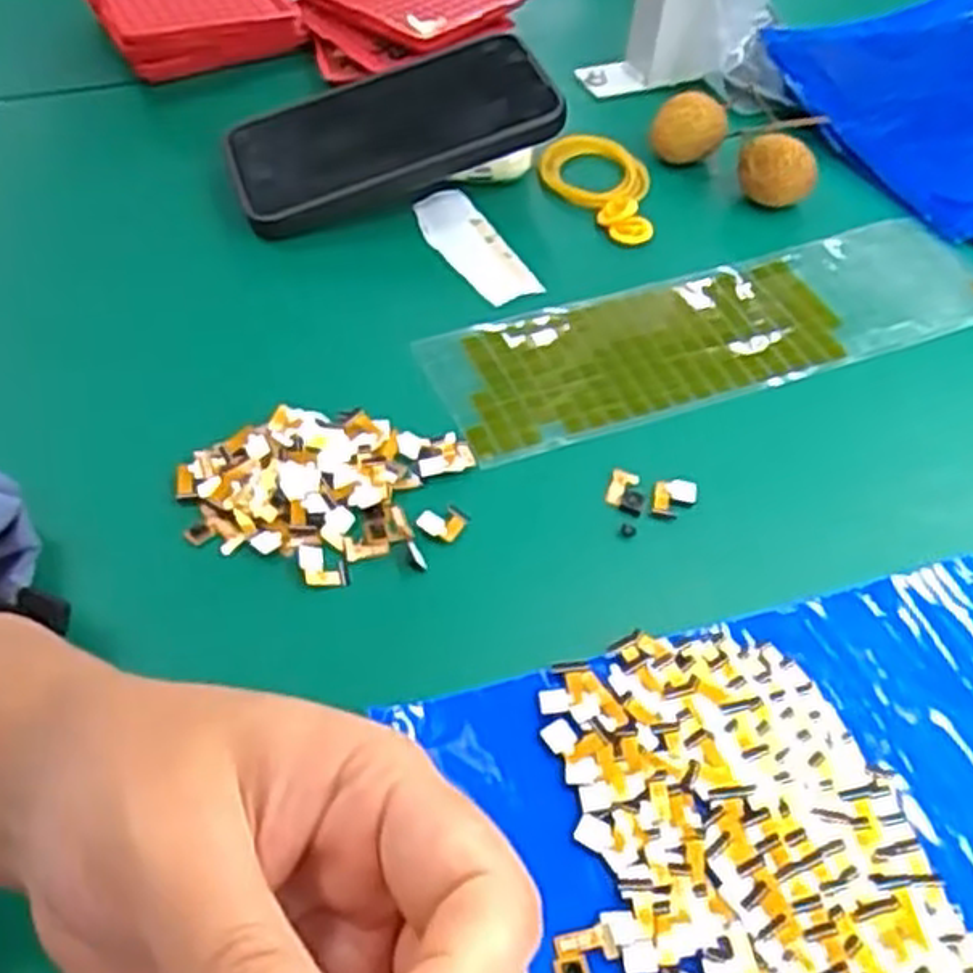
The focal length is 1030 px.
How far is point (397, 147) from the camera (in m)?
0.49
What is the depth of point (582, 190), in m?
0.52
